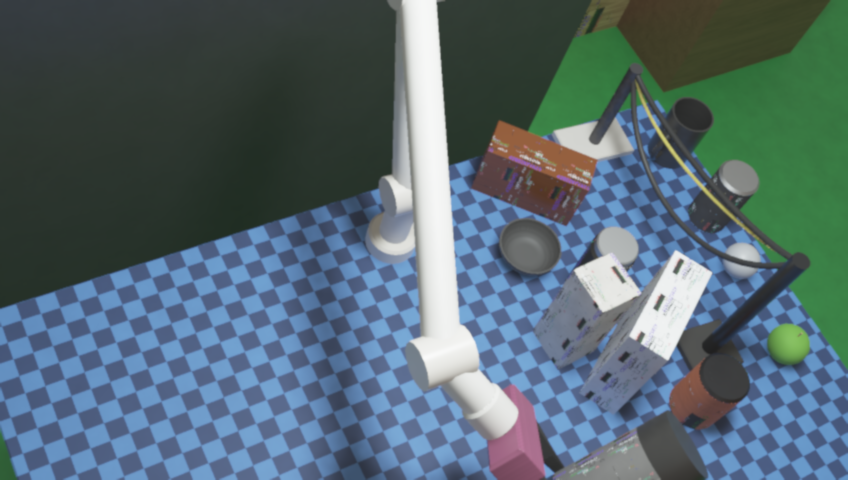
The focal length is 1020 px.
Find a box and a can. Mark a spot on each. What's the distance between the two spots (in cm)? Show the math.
Box: at (534, 174), depth ≈ 151.6 cm
Can: at (733, 186), depth ≈ 154.5 cm
Difference across the image ≈ 30.6 cm
Depth difference = 154.5 − 151.6 = 2.9 cm
Straight-line distance = √(difference across the image² + depth difference²) = √(30.6² + 2.9²) = 30.7 cm
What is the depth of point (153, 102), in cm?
152.0
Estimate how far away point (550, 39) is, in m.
1.92
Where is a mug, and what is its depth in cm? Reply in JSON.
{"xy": [692, 119], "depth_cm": 168.0}
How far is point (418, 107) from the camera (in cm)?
114.5
